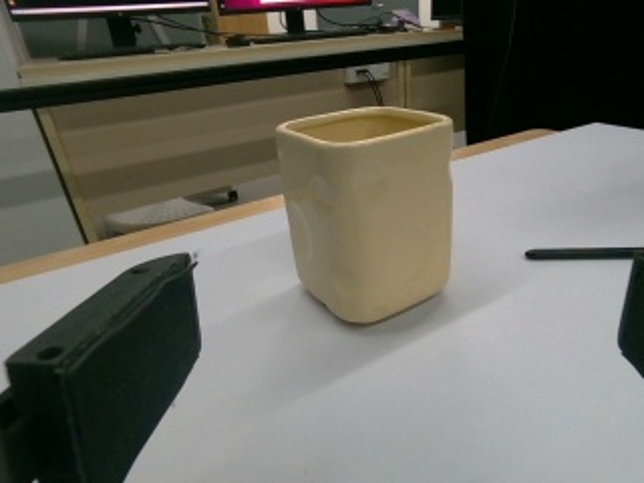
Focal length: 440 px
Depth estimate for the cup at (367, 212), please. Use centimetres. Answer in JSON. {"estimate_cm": 22.0}
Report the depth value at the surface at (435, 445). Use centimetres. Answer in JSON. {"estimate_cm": 17.9}
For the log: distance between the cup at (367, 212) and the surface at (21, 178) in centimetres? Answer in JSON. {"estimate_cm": 129.6}
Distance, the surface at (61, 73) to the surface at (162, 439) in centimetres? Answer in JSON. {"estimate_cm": 124.6}
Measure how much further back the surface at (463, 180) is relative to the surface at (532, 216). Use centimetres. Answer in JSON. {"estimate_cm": 9.7}
